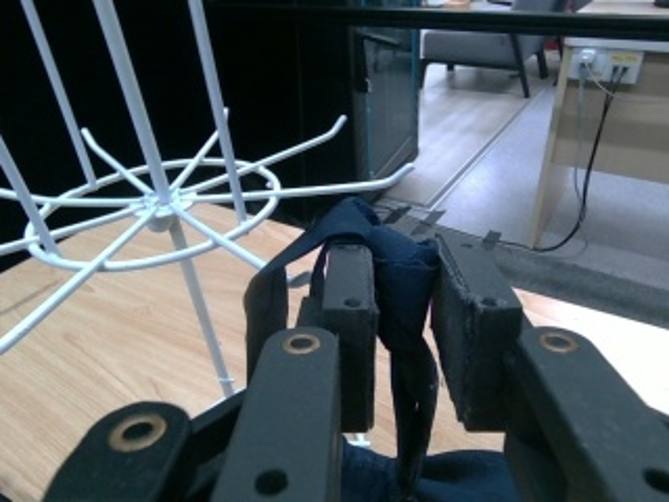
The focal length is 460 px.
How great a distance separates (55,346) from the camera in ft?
1.41

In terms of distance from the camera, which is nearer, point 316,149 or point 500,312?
point 500,312

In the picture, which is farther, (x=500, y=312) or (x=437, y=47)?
(x=437, y=47)

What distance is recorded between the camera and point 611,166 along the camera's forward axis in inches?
49.94

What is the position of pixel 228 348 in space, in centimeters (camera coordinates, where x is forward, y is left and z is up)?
(40.5, 9.1, -8.5)

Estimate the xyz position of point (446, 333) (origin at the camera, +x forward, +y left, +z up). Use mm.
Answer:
(87, -22, -16)

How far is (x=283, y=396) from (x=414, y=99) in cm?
208.3

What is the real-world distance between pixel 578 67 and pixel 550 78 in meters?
2.35

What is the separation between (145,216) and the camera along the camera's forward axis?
0.616 ft

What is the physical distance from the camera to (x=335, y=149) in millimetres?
1548

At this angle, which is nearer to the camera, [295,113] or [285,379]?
[285,379]

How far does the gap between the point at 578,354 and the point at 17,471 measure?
0.39m

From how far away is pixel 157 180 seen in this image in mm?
195

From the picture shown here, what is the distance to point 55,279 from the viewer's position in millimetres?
514

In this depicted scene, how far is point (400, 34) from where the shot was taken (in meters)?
1.66

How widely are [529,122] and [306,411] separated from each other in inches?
110.80

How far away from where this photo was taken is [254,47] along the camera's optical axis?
1282mm

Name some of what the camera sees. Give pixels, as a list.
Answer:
- dark blue bow tie [400,283]
